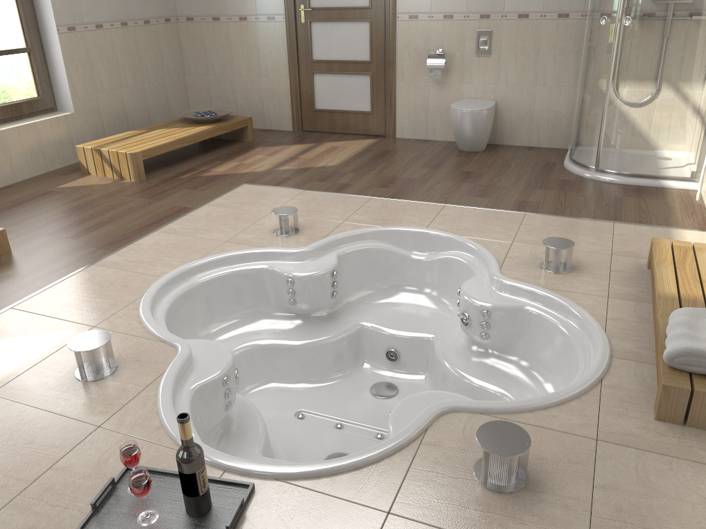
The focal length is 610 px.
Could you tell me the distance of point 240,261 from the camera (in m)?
3.25

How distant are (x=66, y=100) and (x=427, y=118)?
306 cm

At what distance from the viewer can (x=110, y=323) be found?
2.62m

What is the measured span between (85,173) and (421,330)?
3.10 meters

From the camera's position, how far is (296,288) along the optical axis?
3168 mm

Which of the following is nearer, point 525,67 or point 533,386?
point 533,386

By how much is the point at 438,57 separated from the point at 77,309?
362 cm

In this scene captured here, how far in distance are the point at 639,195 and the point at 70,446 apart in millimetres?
3580

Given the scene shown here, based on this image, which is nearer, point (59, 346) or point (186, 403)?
point (186, 403)

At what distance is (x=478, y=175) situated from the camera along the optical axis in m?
4.48

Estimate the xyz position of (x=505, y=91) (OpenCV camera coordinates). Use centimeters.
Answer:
(128, -145, 512)

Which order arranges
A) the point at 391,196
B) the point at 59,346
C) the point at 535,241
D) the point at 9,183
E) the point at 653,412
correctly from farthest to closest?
the point at 9,183 → the point at 391,196 → the point at 535,241 → the point at 59,346 → the point at 653,412

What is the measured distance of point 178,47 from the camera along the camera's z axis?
20.1ft

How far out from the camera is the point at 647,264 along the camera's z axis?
2974 millimetres

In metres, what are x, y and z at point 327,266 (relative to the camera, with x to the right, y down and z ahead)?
(-0.13, 0.01, 3.21)

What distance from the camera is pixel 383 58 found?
5424 mm

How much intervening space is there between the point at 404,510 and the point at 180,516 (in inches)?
23.6

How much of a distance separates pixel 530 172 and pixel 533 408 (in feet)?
9.34

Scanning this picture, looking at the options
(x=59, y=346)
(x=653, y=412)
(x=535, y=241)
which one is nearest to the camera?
(x=653, y=412)

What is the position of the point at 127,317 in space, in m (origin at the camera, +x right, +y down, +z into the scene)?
(-0.98, 0.23, 2.66)

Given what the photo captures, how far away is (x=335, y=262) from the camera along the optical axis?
10.7ft

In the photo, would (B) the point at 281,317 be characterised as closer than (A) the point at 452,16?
Yes

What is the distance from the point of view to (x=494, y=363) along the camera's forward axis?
2.91 metres
